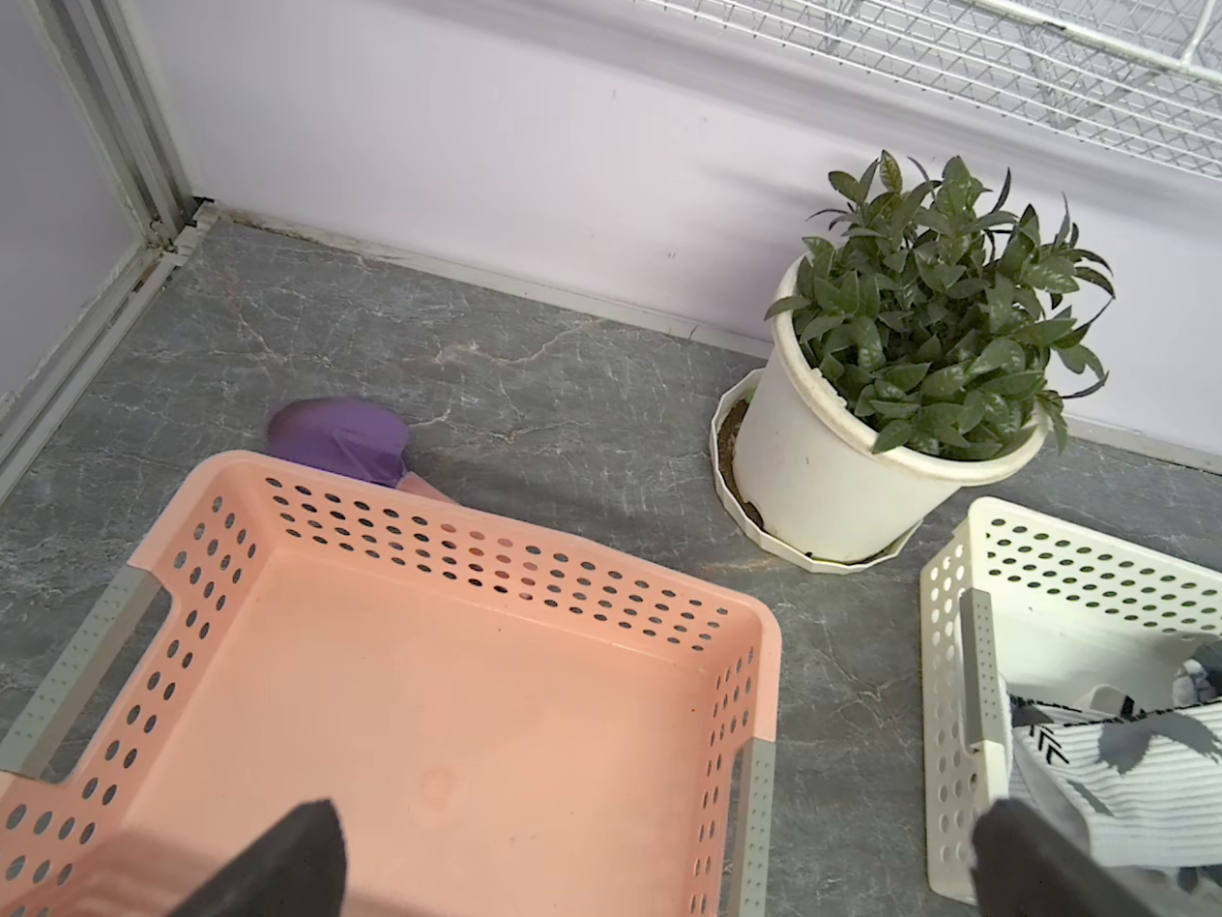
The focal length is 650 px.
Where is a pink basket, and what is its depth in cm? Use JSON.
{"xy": [461, 520], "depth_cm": 33.4}
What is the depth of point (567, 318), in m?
0.529
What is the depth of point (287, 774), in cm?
32.6
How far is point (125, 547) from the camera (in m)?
0.369
